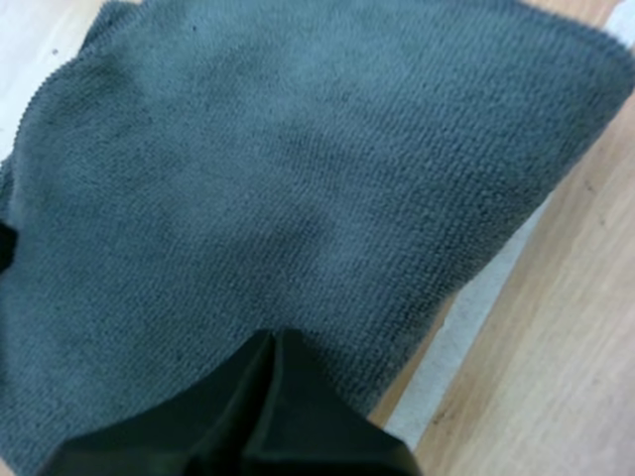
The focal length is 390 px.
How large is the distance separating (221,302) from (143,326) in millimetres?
29

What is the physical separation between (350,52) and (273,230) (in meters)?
0.063

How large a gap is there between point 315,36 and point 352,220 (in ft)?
0.224

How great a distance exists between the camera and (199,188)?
131mm

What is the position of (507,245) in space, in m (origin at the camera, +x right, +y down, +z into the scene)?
(0.066, 0.002, 0.136)

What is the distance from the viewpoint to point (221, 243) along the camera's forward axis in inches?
4.81

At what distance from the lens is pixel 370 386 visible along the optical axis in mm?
107

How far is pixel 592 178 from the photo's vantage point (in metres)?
0.135

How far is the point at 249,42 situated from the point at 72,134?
73mm

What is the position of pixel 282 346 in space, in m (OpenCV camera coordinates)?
(-0.011, 0.028, 0.102)

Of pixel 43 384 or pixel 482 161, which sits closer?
pixel 482 161

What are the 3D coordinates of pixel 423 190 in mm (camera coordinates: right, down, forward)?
(28, -14, 105)

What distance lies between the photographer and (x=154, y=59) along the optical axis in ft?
0.469

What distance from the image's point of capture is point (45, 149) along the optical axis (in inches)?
5.48

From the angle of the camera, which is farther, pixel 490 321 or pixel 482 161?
pixel 490 321

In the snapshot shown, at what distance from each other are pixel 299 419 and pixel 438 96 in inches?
3.56

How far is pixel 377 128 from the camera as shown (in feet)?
0.368

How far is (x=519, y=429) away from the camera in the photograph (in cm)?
12.4

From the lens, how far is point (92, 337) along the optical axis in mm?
128
